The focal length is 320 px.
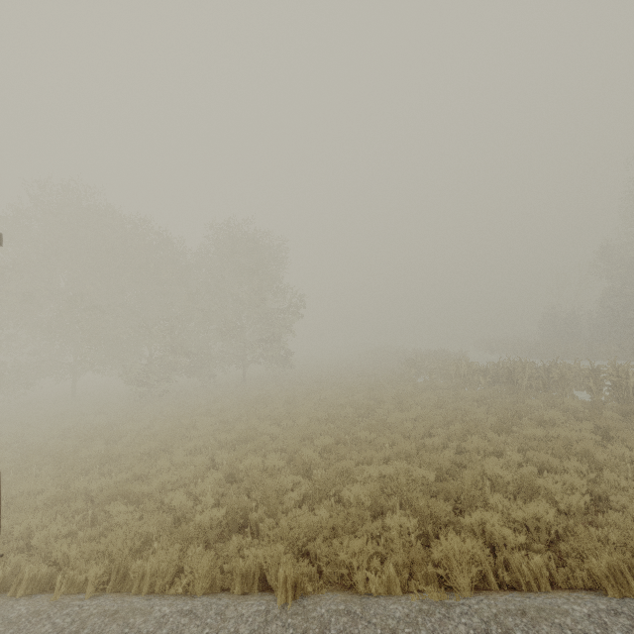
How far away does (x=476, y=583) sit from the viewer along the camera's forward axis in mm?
4660

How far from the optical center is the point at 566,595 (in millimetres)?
3996

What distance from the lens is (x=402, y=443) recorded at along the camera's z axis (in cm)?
916

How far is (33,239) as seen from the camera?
22359mm

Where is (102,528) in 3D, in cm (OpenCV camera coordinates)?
(-462, 456, 684)

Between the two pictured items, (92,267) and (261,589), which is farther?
(92,267)

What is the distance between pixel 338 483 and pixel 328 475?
0.31 m

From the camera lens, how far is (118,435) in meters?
13.5

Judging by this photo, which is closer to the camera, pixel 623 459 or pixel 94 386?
pixel 623 459

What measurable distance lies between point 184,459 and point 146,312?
18.0 metres

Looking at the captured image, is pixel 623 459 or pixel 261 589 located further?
pixel 623 459

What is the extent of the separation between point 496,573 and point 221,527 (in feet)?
16.9

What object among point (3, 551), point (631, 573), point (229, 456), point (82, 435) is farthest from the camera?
point (82, 435)

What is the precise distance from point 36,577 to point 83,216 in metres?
25.4

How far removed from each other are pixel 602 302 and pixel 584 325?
67.1 ft

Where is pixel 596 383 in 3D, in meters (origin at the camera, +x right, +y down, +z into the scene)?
(11.84, 2.83, 13.41)

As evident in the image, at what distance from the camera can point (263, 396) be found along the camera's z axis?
19766mm

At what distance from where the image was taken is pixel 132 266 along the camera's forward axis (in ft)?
74.2

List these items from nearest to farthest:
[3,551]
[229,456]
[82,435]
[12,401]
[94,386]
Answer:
[3,551] < [229,456] < [82,435] < [12,401] < [94,386]

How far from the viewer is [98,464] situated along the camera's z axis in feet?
33.8

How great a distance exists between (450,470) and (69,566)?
8126 mm

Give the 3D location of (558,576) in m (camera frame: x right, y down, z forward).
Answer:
(3.42, 3.68, 4.50)
